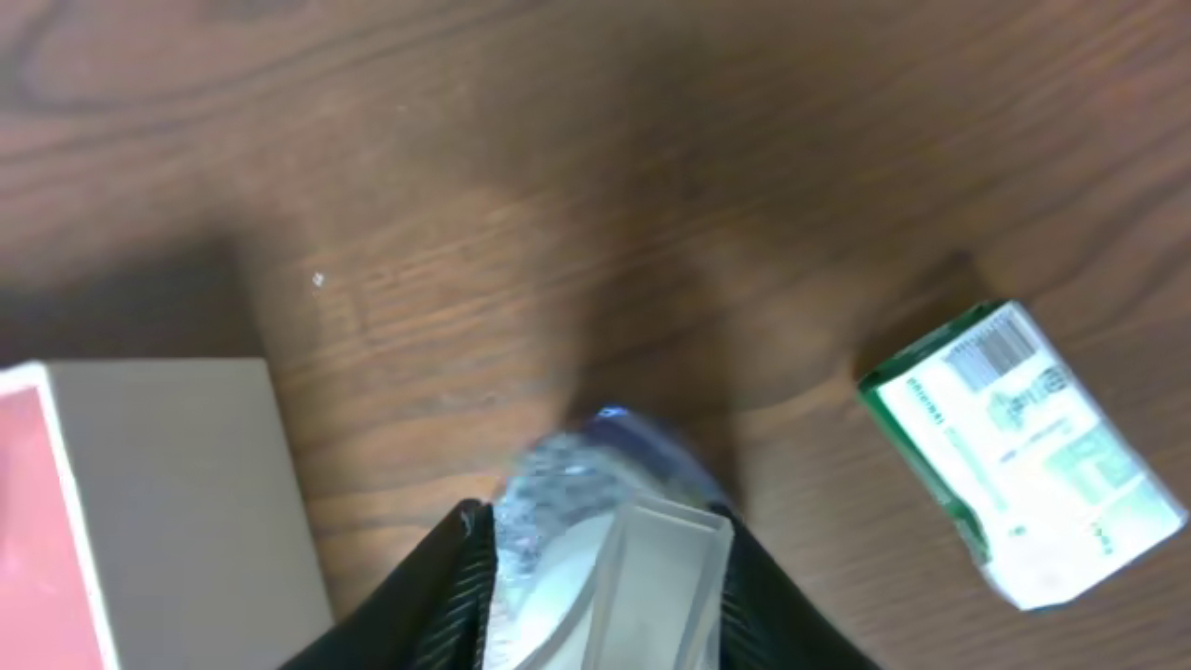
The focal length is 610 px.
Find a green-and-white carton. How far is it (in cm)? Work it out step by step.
Pixel: (1024, 456)
Endpoints: (936, 499), (1089, 393)
Size in pixels = √((1089 - 936)² + (499 - 393)²) = 186 px
Real size ≈ 5.7 cm
Depth = focal length · real size / size in pixels = 610 · 5.7 / 186 = 18.7 cm
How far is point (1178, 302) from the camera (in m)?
0.214
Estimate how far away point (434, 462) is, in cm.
23.9
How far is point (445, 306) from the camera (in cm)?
24.1
